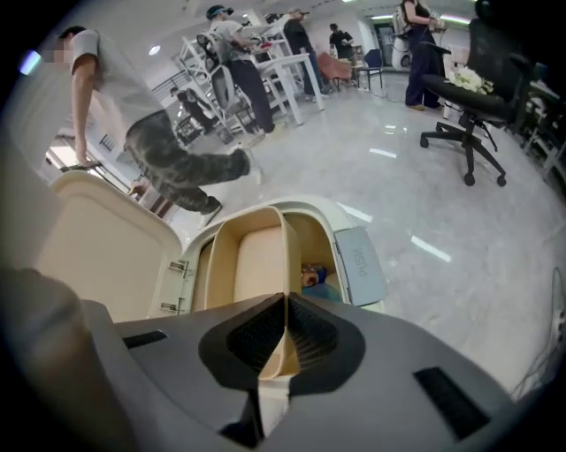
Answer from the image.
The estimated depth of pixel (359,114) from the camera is 101.3cm.
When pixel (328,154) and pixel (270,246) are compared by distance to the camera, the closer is pixel (270,246).
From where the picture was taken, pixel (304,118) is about 138.2cm away.
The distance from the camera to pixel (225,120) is 202.1cm.
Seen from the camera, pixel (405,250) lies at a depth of 38.6cm.
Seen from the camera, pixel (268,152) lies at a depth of 117.8cm.
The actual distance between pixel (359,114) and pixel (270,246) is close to 165.0cm.
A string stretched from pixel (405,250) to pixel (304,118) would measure 176.6cm.
